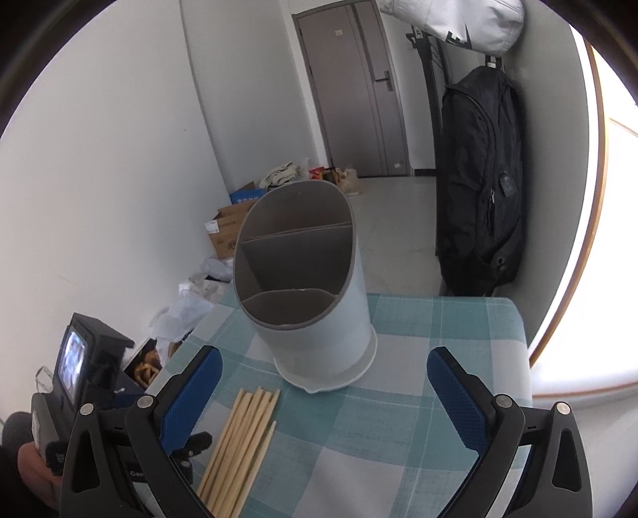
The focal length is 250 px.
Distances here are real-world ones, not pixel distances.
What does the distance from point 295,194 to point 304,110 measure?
2.393 meters

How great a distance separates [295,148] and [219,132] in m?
0.911

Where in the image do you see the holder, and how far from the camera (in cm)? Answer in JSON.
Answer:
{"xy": [314, 279], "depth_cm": 22.1}

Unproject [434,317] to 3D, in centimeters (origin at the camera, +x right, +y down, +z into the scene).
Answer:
(13.1, 5.0, 27.6)

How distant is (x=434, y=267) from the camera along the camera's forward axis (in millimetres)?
1005

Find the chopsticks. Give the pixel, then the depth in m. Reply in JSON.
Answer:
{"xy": [243, 442], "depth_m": 0.189}

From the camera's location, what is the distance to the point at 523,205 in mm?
304

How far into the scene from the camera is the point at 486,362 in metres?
0.206

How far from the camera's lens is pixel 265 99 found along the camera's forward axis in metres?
1.485

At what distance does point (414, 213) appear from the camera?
1.481 metres

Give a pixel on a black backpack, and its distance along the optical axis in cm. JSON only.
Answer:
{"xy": [478, 179], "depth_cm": 30.4}

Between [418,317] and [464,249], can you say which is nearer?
[418,317]

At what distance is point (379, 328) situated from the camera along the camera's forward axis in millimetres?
284

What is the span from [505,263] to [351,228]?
0.332 metres

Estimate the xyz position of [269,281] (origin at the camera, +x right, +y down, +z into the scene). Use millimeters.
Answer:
(-54, 5, 230)

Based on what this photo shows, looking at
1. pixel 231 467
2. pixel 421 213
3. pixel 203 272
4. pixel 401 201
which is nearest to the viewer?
pixel 231 467

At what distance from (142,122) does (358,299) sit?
121.7 centimetres

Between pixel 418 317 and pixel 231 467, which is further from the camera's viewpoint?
pixel 418 317

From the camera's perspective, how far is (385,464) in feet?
0.508

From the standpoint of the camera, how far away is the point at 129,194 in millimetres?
744
